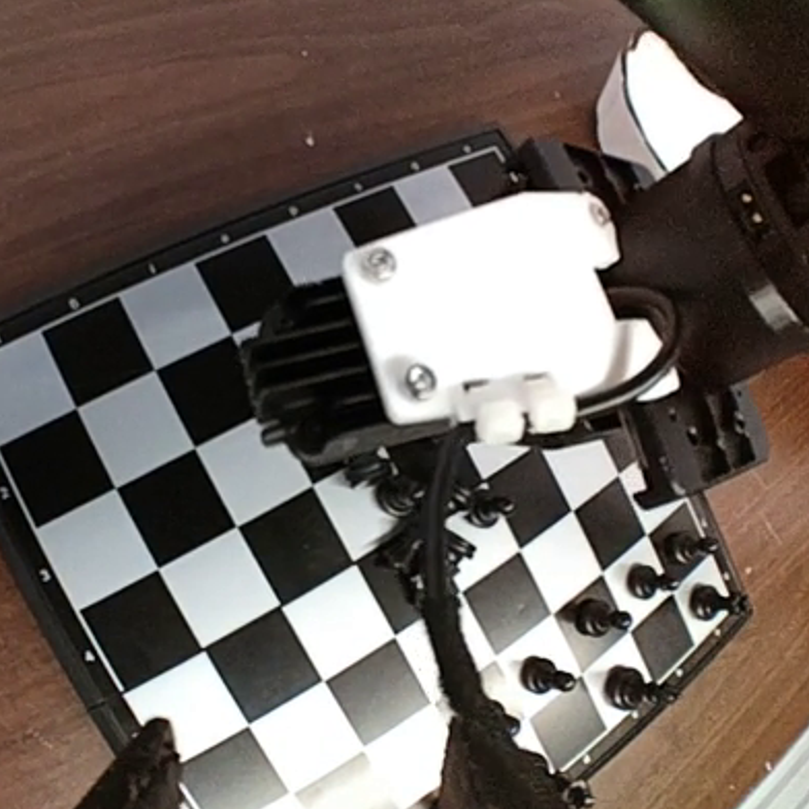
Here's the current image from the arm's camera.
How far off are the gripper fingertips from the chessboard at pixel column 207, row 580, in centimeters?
approximately 14.6 centimeters
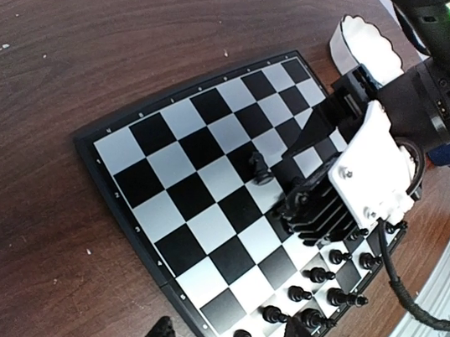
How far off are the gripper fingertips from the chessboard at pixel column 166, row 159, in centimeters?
approximately 16.6 centimeters
